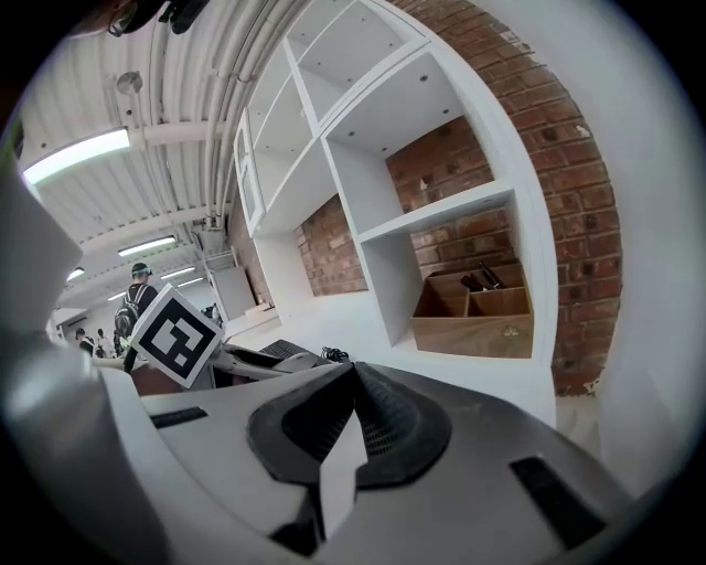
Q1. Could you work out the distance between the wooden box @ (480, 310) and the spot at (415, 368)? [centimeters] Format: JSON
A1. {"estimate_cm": 15.1}

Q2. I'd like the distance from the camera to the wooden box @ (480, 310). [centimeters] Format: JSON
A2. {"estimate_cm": 24.4}

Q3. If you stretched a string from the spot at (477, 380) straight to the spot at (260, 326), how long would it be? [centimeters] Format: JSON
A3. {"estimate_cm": 149.4}

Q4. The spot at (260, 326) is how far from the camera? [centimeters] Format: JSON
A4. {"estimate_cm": 129.4}

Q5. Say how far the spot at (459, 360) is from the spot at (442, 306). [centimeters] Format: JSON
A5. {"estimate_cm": 13.7}

